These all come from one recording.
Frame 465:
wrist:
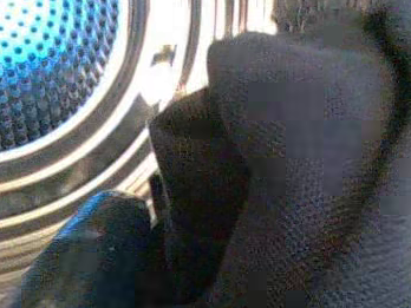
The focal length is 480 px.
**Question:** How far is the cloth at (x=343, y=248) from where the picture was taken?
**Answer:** Maybe 64 mm.

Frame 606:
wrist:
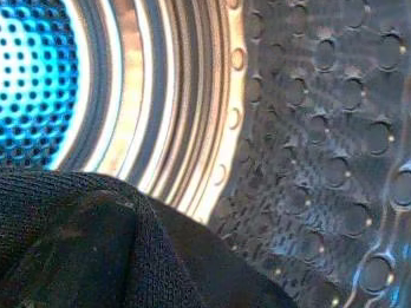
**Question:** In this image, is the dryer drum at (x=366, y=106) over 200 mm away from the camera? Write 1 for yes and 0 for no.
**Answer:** 1

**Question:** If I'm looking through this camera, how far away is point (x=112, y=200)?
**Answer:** The depth is 98 mm.

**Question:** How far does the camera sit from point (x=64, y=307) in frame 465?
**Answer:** About 64 mm from the camera.

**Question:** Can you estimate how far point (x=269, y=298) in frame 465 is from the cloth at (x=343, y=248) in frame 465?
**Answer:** It comes to 12 mm.

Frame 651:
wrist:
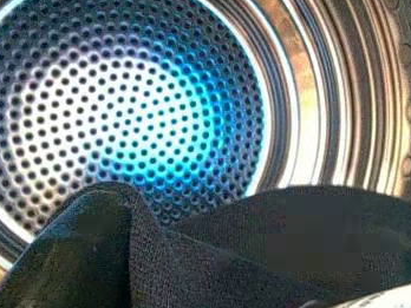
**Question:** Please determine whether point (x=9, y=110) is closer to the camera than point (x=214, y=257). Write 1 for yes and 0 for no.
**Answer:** 0

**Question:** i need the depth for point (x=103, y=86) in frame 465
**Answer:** The camera is 511 mm from point (x=103, y=86) in frame 465.

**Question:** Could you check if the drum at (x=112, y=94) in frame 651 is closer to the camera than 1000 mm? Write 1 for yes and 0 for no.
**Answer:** 1

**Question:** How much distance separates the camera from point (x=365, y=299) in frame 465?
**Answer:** I'd say 59 mm.

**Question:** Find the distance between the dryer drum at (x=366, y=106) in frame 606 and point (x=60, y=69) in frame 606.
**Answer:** My estimate is 311 mm.

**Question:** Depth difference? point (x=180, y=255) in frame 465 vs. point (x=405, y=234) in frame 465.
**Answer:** Point (x=180, y=255) in frame 465 sits 21 mm further back.

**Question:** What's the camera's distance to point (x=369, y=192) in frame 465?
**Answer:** Roughly 70 mm.

